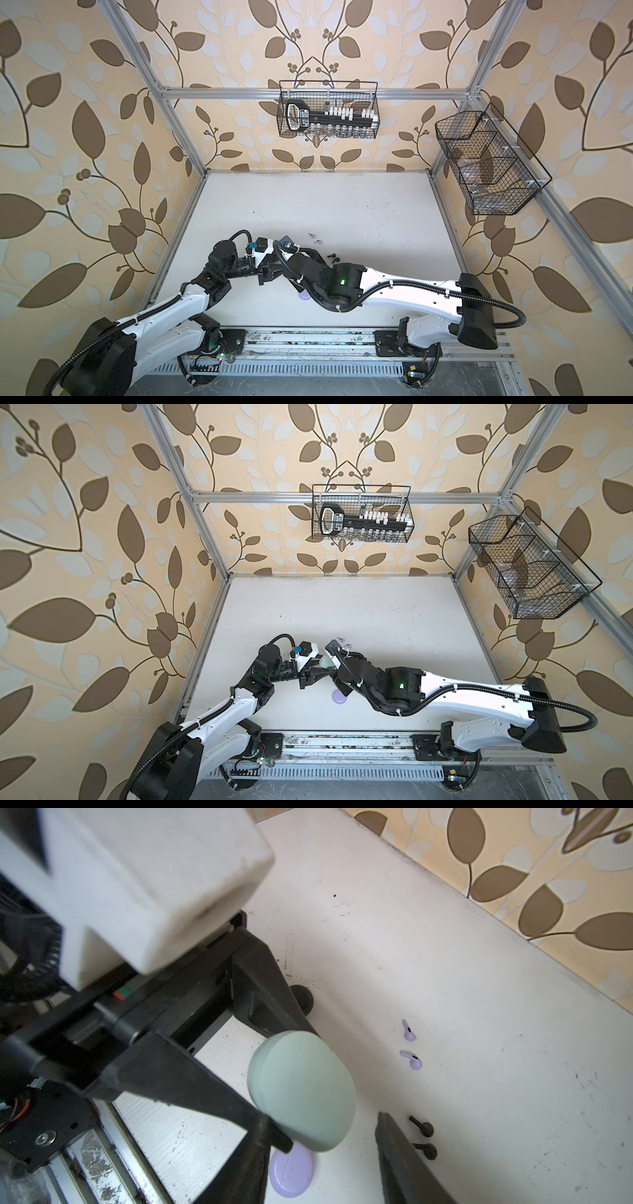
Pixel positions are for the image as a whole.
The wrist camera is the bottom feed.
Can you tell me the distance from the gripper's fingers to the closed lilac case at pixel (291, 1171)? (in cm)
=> 19.0 cm.
